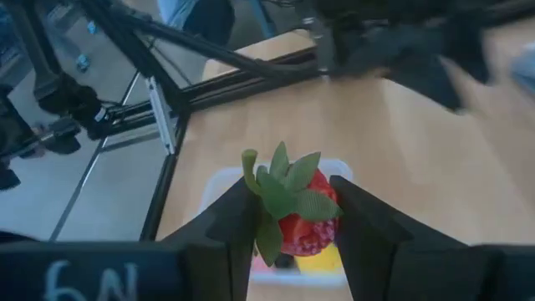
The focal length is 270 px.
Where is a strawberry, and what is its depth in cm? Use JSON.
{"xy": [302, 211], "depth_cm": 8.2}
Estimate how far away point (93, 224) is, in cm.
50.8
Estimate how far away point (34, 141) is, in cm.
44.8
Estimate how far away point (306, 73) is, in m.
0.51
